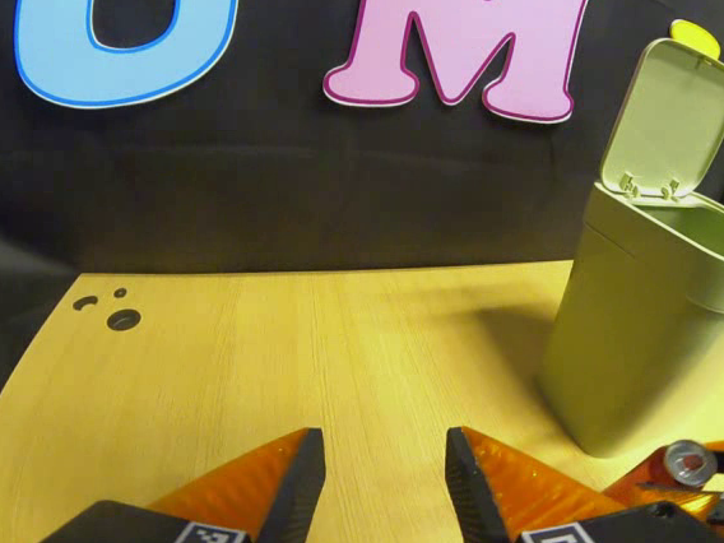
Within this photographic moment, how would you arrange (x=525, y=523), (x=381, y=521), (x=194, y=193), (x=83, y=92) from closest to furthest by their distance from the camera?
(x=525, y=523), (x=381, y=521), (x=83, y=92), (x=194, y=193)

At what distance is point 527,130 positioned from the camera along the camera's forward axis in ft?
1.69

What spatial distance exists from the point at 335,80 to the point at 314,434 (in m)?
0.43

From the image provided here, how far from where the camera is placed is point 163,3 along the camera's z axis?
1.024 ft

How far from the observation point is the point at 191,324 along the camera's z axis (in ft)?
1.75

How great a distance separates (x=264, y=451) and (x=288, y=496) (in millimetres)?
30

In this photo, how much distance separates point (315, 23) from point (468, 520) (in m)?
0.49

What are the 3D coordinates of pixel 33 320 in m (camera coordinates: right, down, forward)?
(-0.536, 0.101, 0.502)

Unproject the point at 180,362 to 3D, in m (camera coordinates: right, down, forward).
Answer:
(-0.228, 0.132, 0.465)

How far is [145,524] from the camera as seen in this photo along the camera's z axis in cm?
7.1

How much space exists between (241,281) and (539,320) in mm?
468

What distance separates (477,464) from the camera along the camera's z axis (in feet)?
0.37

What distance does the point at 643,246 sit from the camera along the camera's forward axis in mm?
283

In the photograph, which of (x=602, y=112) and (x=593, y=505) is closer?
(x=593, y=505)

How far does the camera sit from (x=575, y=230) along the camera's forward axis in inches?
26.28

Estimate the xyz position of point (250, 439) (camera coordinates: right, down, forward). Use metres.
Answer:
(-0.115, 0.196, 0.377)

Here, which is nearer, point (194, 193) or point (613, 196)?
point (613, 196)

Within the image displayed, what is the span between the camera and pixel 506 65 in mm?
440

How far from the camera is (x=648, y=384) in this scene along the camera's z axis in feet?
0.93

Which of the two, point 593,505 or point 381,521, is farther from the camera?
point 381,521

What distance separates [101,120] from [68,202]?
159 mm

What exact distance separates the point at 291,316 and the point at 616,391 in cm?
42.3

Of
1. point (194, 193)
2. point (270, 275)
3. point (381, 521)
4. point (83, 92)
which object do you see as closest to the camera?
point (381, 521)
